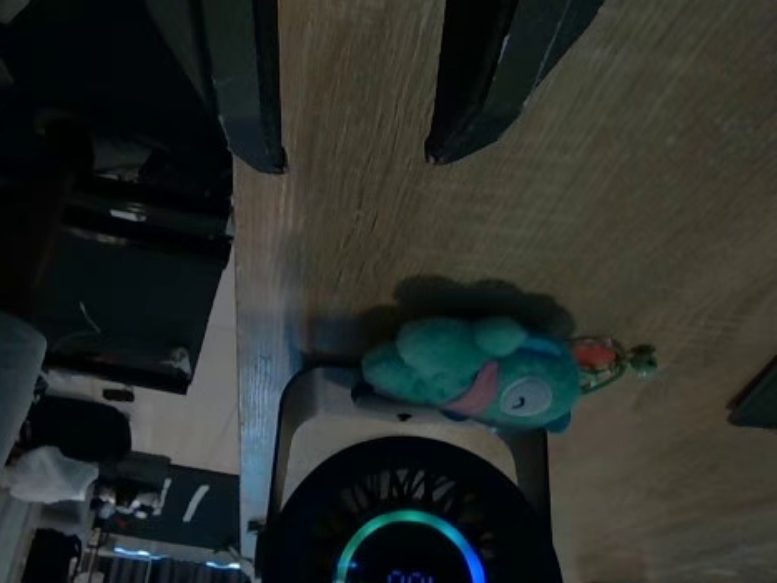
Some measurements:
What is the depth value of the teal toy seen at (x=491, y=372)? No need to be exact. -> 28 cm.
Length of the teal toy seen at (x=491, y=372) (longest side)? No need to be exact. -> 9 cm.
